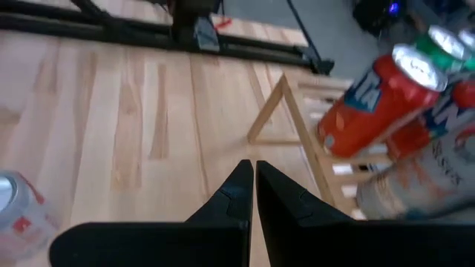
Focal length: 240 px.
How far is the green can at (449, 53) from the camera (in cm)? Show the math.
True span ≈ 5.3 cm
Edges: (426, 33), (463, 65)
Apparent span = √((463 − 426)² + (65 − 33)²) = 49 px
Depth = focal length × true span / apparent span = 240 × 5.3 / 49 = 26.0 cm
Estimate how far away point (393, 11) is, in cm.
286.2
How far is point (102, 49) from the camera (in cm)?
49.5
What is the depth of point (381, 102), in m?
0.220
